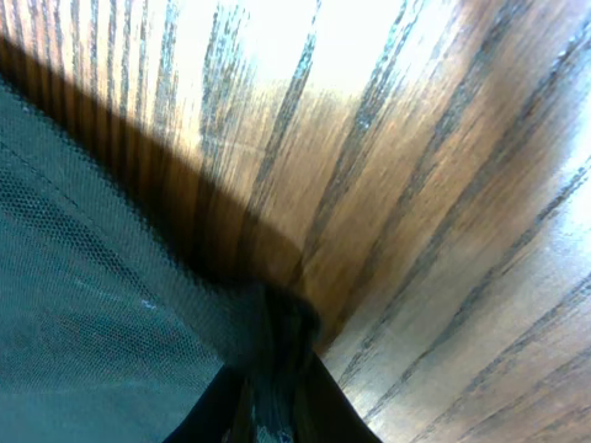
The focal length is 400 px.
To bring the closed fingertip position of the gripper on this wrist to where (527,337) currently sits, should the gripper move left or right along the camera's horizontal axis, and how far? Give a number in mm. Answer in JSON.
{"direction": "right", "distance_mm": 46}

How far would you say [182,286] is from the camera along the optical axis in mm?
77

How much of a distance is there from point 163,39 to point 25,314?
98mm

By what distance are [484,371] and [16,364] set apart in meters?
0.146

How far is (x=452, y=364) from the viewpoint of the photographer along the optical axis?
8.1 centimetres

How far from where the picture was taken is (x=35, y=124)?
0.234ft

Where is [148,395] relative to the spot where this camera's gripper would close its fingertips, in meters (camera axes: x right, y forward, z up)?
(-0.039, 0.023, -0.018)

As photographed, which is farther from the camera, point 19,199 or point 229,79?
point 19,199

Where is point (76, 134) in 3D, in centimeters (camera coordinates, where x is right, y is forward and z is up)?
(-4.2, 7.4, 1.7)

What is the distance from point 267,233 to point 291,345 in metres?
0.024

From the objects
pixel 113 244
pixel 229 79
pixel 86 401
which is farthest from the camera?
pixel 86 401

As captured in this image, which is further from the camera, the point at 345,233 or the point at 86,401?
the point at 86,401

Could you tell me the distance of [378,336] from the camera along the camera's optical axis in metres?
0.082

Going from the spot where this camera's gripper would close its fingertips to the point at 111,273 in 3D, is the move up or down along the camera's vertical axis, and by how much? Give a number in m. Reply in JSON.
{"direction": "up", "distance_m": 0.022}

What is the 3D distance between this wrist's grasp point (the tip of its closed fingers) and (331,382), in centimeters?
2.6

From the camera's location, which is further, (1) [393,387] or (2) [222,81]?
(1) [393,387]

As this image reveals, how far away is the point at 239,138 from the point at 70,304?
7.2 centimetres

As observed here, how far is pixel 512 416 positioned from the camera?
85mm

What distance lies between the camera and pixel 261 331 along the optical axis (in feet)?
0.253

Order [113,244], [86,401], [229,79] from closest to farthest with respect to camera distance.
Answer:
[229,79] < [113,244] < [86,401]

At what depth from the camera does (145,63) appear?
0.063 meters

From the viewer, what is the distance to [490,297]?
0.070m

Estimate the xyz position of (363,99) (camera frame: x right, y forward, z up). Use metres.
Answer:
(0.010, 0.057, 0.017)

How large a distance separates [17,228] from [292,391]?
0.072m

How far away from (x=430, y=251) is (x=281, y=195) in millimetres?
27

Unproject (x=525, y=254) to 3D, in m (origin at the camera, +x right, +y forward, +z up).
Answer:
(0.035, 0.064, -0.005)

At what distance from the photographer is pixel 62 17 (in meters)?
0.062
